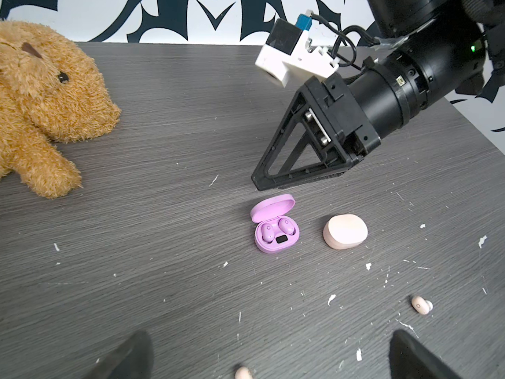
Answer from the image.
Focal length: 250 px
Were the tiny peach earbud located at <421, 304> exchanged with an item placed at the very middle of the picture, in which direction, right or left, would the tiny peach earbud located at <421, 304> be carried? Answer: Left.
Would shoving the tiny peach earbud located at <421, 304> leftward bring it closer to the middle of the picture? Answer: Yes.
